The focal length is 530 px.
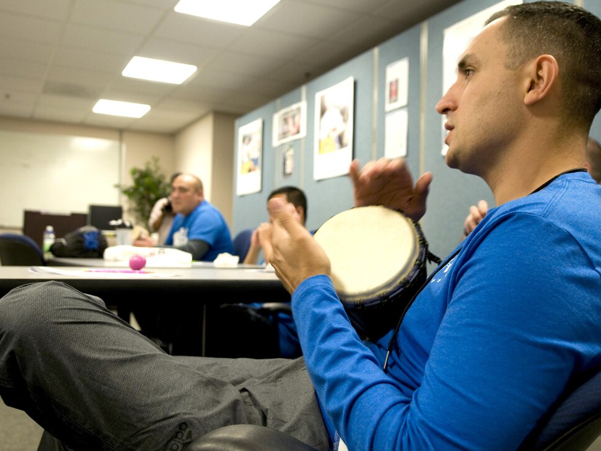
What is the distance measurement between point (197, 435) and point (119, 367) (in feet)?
0.51

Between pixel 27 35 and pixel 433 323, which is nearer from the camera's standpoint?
pixel 433 323

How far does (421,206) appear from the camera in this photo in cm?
117

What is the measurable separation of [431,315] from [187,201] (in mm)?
3284

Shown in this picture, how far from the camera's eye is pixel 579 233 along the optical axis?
1.94 ft

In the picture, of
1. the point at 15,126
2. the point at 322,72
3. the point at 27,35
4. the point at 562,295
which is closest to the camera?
the point at 562,295

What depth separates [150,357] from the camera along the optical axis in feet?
2.69

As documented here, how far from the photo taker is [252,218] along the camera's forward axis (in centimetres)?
594

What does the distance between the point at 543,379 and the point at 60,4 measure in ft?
14.7

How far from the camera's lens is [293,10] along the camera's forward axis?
4136mm

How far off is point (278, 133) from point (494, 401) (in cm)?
499

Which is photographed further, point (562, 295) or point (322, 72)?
point (322, 72)

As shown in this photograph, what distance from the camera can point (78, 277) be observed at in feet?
4.10

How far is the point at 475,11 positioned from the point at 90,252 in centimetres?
272

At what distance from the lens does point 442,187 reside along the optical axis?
3285mm

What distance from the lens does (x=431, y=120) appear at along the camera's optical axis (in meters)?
3.42

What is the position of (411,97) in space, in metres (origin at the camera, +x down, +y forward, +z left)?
(-0.87, 3.64, -0.76)

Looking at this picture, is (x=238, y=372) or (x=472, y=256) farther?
(x=238, y=372)

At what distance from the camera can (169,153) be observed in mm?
8873

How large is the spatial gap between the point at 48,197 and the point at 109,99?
95.0 inches

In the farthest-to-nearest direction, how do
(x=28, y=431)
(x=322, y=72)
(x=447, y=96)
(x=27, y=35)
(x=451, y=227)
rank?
(x=322, y=72) > (x=27, y=35) > (x=451, y=227) > (x=28, y=431) > (x=447, y=96)

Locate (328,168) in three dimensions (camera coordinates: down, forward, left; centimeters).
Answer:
(-48, 447, -23)

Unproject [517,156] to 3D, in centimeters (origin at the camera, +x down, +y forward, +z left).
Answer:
(-10, 80, -32)
